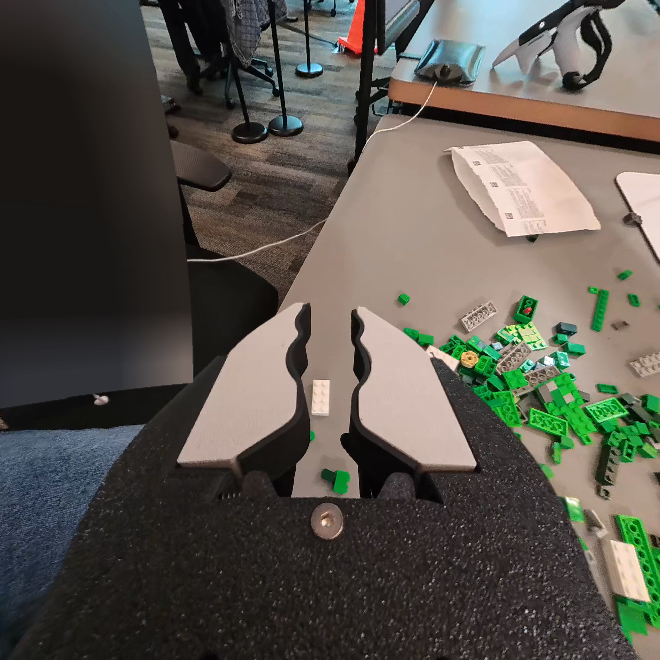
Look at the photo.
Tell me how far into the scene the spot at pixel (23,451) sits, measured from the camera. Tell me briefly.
The spot at pixel (23,451) is at a depth of 224 mm.

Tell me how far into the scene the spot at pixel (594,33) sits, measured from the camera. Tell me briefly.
The spot at pixel (594,33) is at a depth of 463 mm.

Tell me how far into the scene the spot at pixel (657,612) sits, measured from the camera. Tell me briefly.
The spot at pixel (657,612) is at a depth of 192 mm.

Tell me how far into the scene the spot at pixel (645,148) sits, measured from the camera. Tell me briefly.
The spot at pixel (645,148) is at a depth of 501 mm.

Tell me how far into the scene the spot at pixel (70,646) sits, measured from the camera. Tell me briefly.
The spot at pixel (70,646) is at a depth of 37 mm.

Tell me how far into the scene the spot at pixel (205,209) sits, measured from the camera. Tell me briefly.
The spot at pixel (205,209) is at a depth of 1504 mm.

